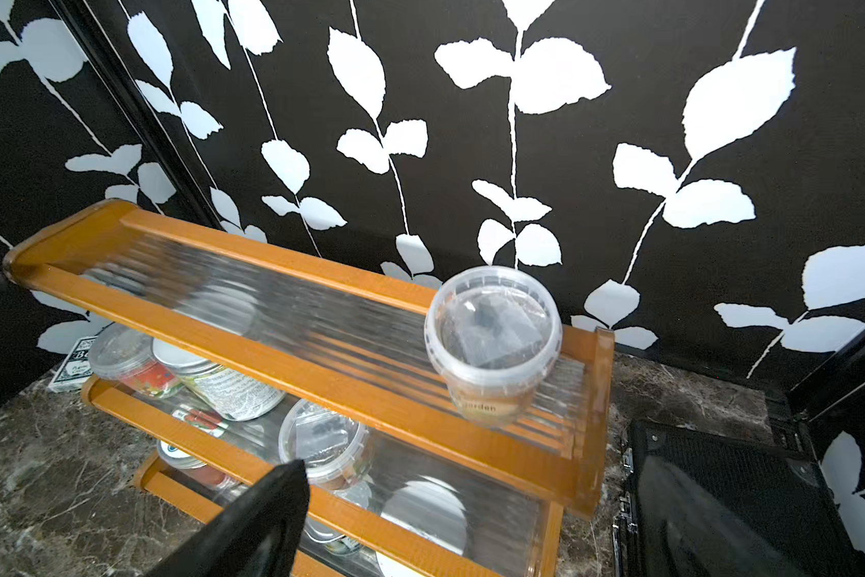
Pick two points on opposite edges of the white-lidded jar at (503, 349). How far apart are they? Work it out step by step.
Physical size ~ 6.5 cm
Edge pixels: (430, 306), (546, 375)
Apparent size = sqrt((546 - 430)**2 + (375 - 306)**2) = 135 px
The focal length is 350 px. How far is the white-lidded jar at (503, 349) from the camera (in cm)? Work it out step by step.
Distance = focal length * physical size / apparent size = 350 * 6.5 / 135 = 16.9 cm
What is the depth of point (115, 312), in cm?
26.7
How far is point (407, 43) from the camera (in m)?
0.418
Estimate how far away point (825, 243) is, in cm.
39.4
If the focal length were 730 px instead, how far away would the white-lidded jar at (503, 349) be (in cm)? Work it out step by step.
Distance = focal length * physical size / apparent size = 730 * 6.5 / 135 = 35.1 cm
